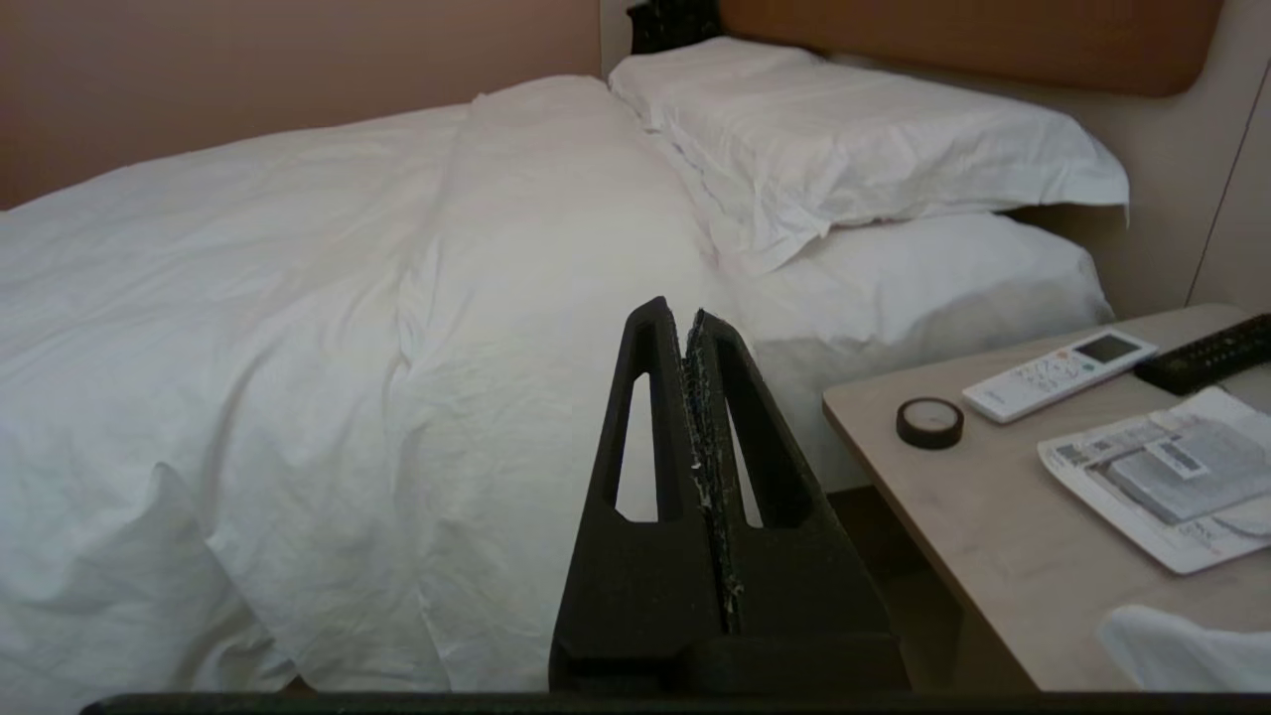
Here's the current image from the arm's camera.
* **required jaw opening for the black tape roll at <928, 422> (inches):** 2.2
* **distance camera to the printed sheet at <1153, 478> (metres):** 0.473
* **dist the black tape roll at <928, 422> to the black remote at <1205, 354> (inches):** 10.9
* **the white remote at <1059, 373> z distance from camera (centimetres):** 60.0
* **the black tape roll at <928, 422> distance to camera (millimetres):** 578
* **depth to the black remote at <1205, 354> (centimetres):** 59.9
